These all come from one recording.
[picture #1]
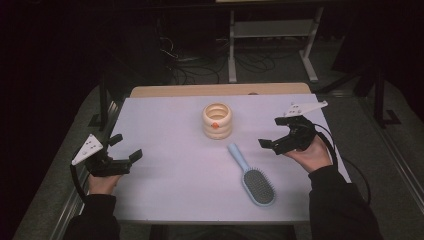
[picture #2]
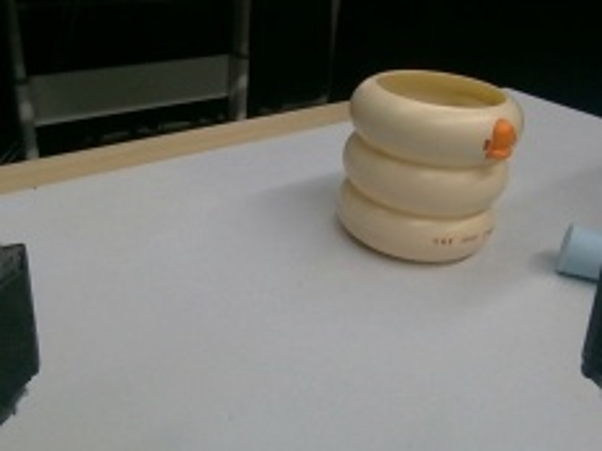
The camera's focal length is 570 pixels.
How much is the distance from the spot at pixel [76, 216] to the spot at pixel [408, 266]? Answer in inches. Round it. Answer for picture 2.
9
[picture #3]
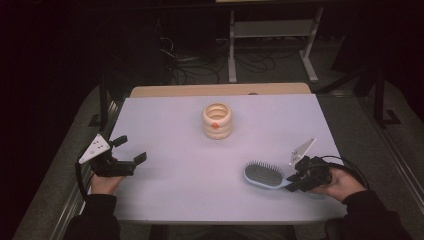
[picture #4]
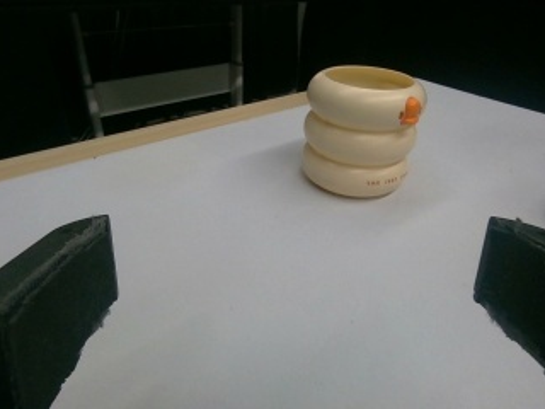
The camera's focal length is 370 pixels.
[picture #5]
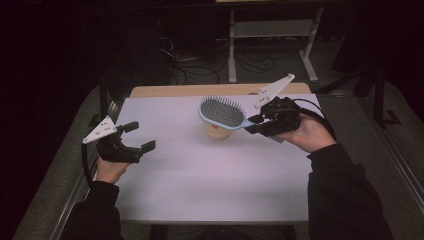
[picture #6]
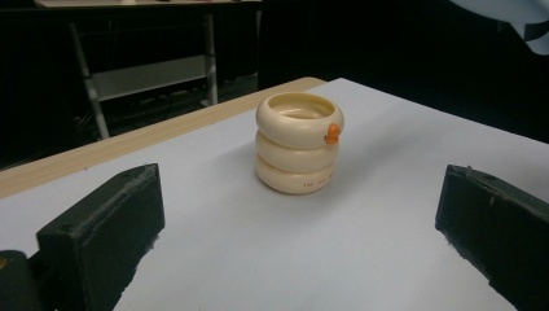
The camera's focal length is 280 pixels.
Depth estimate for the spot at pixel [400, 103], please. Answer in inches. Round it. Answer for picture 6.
24
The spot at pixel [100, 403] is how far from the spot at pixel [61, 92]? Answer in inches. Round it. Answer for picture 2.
62
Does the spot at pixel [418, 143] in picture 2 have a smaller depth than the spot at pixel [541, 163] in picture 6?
Yes
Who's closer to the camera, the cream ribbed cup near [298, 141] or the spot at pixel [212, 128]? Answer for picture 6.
cream ribbed cup near [298, 141]
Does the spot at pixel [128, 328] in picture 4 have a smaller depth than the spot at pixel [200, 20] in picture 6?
Yes
